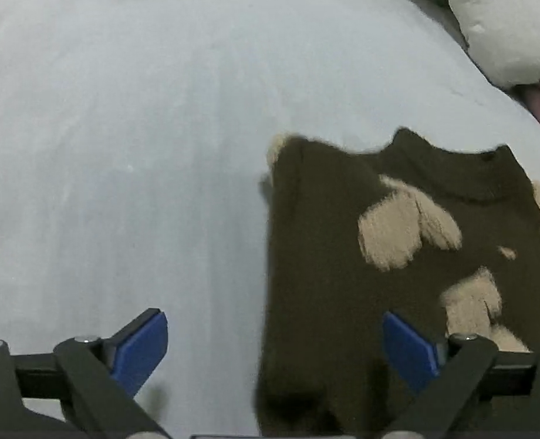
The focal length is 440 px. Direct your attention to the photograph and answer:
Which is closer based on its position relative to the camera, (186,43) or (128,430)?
(128,430)

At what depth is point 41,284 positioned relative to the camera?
197 mm

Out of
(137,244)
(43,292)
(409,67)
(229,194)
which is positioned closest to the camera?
(43,292)

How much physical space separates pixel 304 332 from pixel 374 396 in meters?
0.043

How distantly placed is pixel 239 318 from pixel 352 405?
74 millimetres

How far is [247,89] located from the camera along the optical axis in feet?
1.251

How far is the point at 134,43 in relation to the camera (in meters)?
0.393

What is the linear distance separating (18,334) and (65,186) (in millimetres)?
102

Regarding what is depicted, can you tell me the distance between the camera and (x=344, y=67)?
478 mm

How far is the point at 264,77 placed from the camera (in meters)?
0.407

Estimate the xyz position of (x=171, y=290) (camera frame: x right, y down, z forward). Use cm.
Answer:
(-5.0, 3.6, 21.8)

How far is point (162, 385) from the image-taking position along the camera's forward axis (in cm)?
18.2

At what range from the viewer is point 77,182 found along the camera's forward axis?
250 millimetres

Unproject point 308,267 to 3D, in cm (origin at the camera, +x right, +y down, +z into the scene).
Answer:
(1.8, 2.3, 21.0)

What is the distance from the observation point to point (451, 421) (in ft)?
0.215

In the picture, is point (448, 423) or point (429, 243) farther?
point (429, 243)

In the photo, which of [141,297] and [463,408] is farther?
[141,297]

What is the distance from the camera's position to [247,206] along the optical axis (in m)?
0.276

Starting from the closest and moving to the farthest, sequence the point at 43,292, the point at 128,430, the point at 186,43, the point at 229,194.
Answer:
the point at 128,430, the point at 43,292, the point at 229,194, the point at 186,43

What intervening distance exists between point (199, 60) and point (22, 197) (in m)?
0.232

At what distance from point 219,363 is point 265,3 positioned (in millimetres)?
536

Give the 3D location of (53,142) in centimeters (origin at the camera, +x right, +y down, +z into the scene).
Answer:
(-14.8, -5.2, 26.9)

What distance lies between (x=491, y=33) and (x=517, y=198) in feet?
1.372
